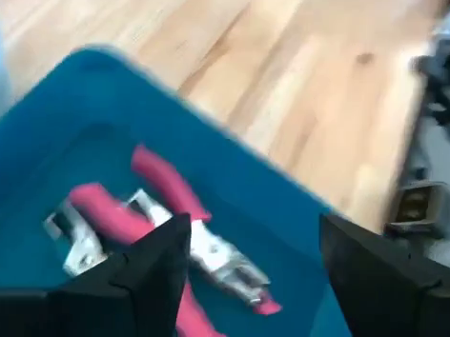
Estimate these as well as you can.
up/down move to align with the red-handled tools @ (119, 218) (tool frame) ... 4.1 centimeters down
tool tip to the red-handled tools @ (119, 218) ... 11.5 centimeters
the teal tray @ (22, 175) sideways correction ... 14.1 centimeters to the left
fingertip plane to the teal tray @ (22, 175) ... 8.7 centimeters
